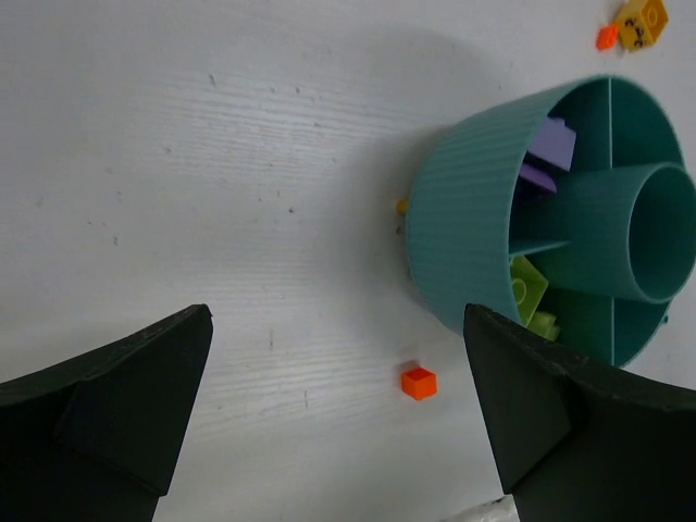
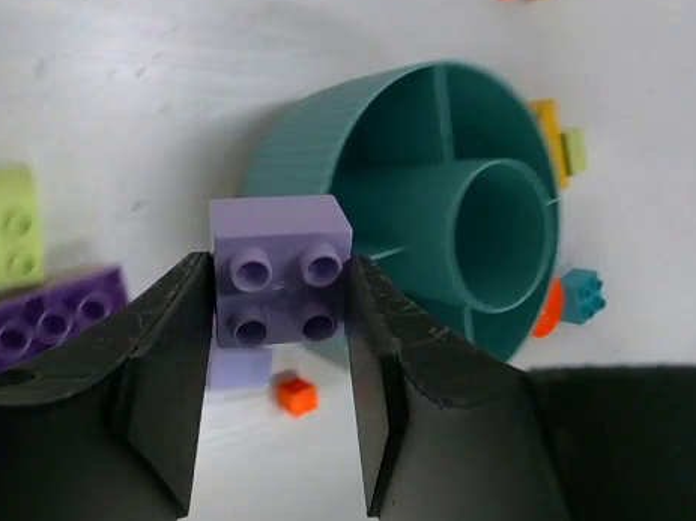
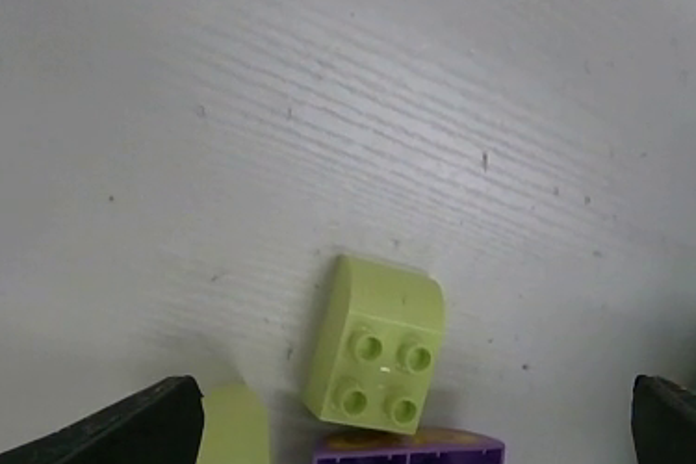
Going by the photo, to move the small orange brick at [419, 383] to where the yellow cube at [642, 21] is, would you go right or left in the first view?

Right

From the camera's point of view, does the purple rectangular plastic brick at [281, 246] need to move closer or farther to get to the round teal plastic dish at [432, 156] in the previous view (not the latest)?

Farther

